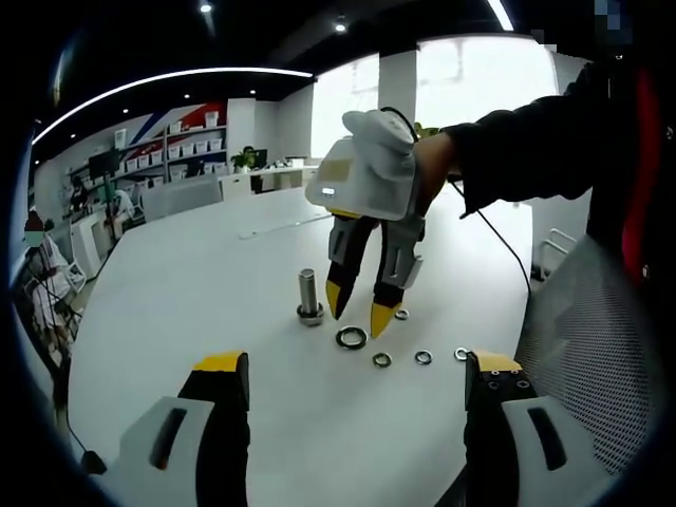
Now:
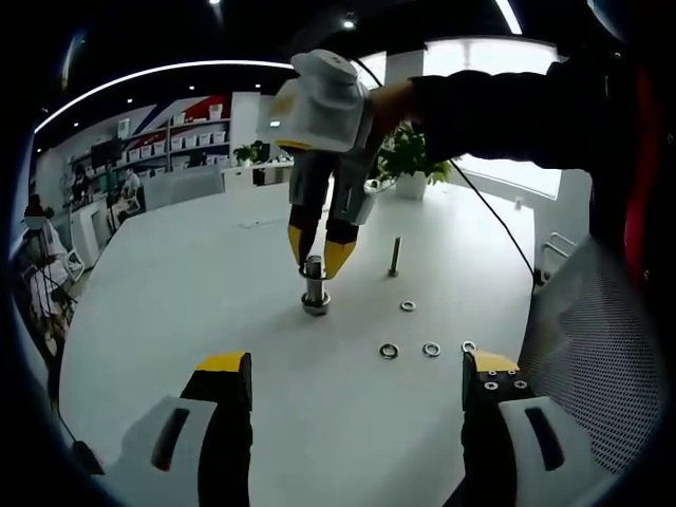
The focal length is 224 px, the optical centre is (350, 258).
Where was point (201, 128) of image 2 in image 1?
[197, 136]
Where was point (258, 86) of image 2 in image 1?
[253, 92]
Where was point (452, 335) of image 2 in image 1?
[445, 341]
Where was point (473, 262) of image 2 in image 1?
[469, 266]
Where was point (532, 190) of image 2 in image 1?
hidden
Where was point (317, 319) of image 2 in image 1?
[313, 329]
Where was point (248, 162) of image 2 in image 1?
[246, 168]
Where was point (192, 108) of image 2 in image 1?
[188, 116]
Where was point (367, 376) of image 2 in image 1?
[360, 384]
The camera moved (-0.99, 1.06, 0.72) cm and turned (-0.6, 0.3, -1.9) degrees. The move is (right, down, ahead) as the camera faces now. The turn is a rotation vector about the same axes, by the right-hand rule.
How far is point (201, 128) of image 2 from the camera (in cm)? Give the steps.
In image 1: (197, 136)
Lens distortion: too large to triangulate
Depth ≈ 332.4 cm
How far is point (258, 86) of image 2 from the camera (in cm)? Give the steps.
In image 1: (253, 92)
Lens distortion: too large to triangulate
Depth ≈ 377.9 cm
